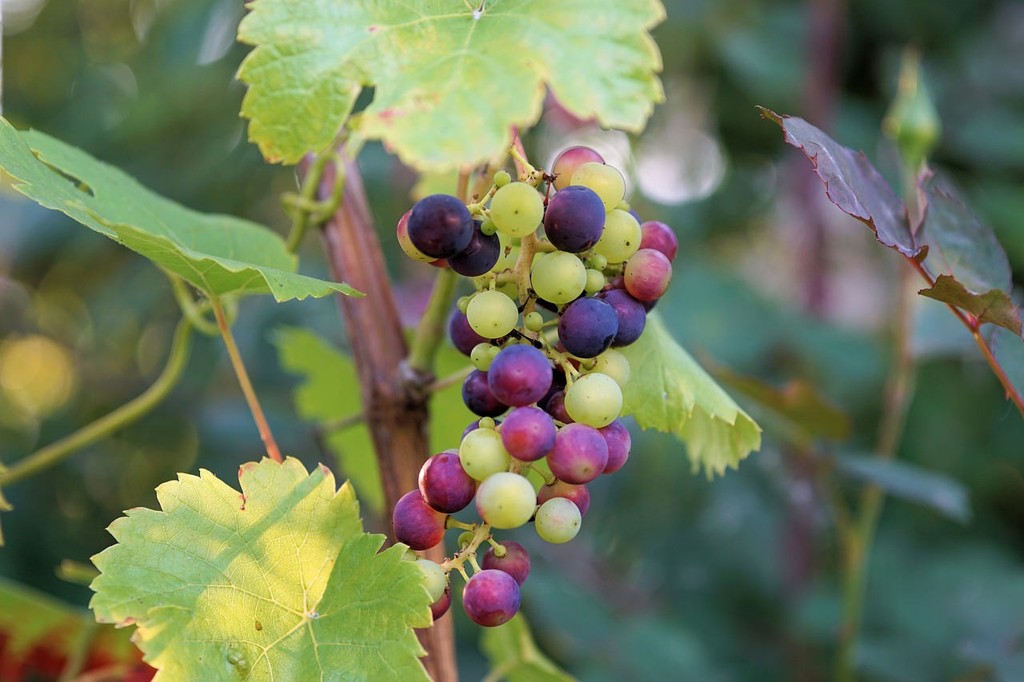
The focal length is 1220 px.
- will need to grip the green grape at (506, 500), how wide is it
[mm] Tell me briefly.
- The green grape at (506, 500): about 13 millimetres.
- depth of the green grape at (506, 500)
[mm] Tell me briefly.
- Looks like 254 millimetres.
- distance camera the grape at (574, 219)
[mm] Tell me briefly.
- Maybe 269 millimetres.
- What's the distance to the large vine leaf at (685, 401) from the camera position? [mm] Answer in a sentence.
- That's 312 millimetres.
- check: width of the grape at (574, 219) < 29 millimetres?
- yep
